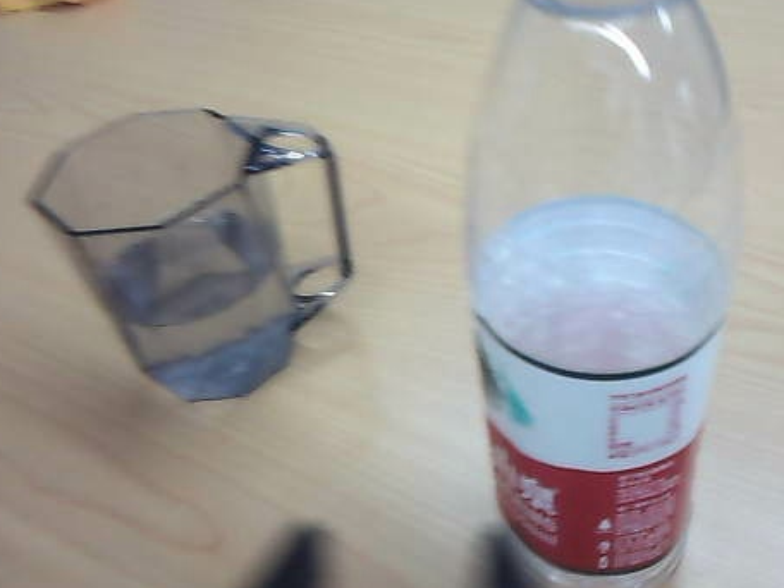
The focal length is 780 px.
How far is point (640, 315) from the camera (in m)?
0.168
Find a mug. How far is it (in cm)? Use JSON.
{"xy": [195, 255], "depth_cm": 27.7}
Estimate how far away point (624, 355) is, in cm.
17.2
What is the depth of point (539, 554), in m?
0.237
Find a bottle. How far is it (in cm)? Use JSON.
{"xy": [600, 305], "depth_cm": 16.7}
